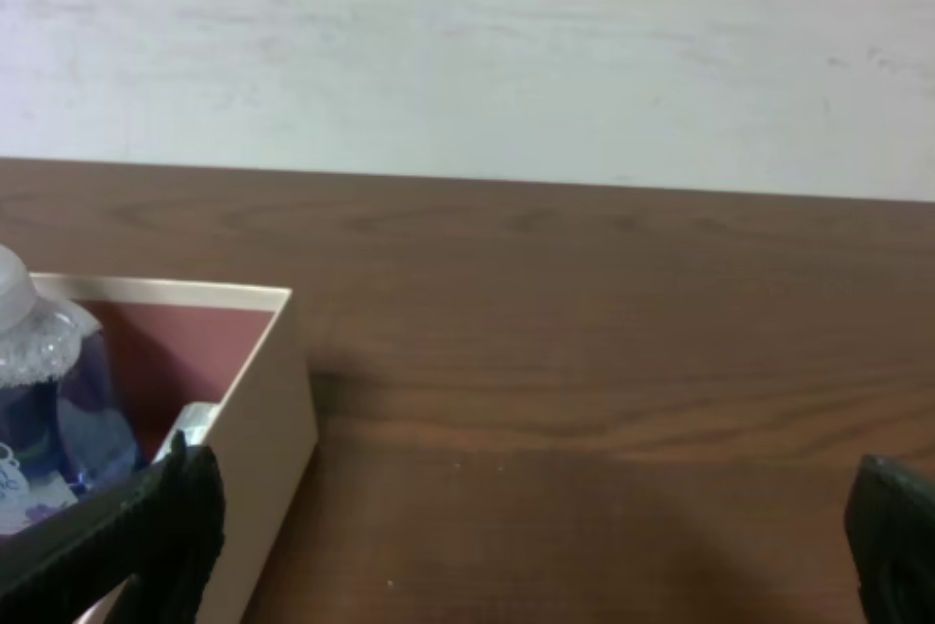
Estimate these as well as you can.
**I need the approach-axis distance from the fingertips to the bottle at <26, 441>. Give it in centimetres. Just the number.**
10.7

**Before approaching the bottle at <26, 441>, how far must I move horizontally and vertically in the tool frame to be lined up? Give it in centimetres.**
left by 18.4; down by 7.9

